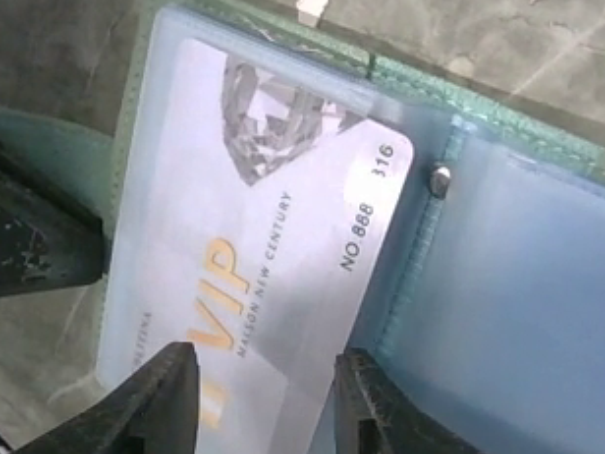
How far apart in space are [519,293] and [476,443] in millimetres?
31

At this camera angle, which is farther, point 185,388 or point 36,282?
point 36,282

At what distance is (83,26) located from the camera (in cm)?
18.5

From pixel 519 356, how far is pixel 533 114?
4.2 cm

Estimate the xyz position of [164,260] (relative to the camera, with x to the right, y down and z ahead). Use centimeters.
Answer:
(-3.1, 0.7, 17.0)

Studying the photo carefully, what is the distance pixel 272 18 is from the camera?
0.507ft

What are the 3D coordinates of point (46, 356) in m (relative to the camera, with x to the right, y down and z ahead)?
(-0.075, 0.038, 0.224)

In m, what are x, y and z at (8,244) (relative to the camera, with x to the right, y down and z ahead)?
(-0.066, 0.004, 0.172)

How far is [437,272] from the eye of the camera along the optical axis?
140 mm

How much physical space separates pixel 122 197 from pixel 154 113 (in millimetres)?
23

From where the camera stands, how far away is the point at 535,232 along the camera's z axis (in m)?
0.13

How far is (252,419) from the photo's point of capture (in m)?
0.17

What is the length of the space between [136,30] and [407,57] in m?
0.07

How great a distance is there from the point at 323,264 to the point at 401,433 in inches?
2.25

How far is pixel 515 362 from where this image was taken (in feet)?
0.44

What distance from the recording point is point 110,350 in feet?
0.61

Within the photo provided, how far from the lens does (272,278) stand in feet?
0.51

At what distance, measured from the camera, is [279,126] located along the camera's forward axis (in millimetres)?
147

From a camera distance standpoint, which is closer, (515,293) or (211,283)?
(515,293)

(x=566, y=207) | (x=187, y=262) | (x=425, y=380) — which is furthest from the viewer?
(x=187, y=262)

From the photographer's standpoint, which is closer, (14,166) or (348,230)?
(348,230)

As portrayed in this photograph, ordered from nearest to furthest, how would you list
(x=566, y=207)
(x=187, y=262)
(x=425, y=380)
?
(x=566, y=207)
(x=425, y=380)
(x=187, y=262)

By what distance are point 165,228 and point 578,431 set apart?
9.2cm
